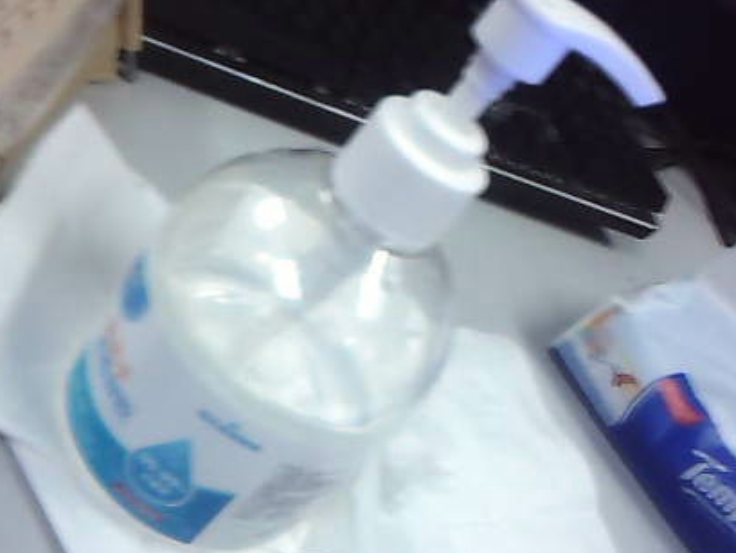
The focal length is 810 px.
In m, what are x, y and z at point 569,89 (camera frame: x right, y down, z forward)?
(0.129, -0.120, 0.540)

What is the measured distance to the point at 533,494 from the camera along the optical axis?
330mm

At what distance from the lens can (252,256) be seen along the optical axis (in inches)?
7.27

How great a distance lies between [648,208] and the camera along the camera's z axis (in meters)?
0.513

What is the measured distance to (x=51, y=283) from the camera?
23.2 centimetres

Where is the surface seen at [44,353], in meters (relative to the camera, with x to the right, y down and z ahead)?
(-0.093, 0.022, 0.230)

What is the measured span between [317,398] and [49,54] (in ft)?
0.525

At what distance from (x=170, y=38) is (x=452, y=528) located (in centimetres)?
24.1

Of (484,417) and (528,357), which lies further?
(528,357)

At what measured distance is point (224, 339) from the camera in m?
0.181

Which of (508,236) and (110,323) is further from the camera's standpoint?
(508,236)

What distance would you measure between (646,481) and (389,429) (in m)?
0.212

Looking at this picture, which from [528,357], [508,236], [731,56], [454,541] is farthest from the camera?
[731,56]

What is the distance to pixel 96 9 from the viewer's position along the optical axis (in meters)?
0.300

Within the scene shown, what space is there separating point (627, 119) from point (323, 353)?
1.406ft

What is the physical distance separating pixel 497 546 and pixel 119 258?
0.169m

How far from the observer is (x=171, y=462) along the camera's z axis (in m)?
0.198

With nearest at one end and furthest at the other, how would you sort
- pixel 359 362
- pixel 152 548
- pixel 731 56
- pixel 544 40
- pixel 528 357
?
pixel 544 40 < pixel 359 362 < pixel 152 548 < pixel 528 357 < pixel 731 56

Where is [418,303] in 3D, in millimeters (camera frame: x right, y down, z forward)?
(12, 7, 200)

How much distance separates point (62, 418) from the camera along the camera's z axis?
225 mm

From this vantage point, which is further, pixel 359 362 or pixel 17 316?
pixel 17 316

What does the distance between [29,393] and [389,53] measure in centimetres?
28.4

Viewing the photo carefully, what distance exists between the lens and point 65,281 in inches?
9.33
